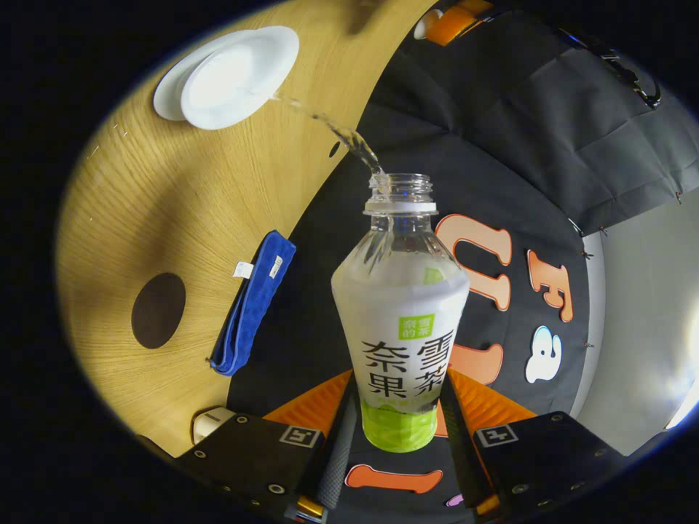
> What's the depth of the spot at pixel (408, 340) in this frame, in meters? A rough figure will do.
Approximately 0.08 m.
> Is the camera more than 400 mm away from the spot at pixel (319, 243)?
Yes.
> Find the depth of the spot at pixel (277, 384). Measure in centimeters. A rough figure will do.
Roughly 45 cm from the viewpoint.
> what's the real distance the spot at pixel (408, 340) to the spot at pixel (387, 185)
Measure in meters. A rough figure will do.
approx 0.06 m
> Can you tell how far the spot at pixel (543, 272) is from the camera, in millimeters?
The spot at pixel (543, 272) sits about 668 mm away.
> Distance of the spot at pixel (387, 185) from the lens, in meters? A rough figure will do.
Around 0.08 m.
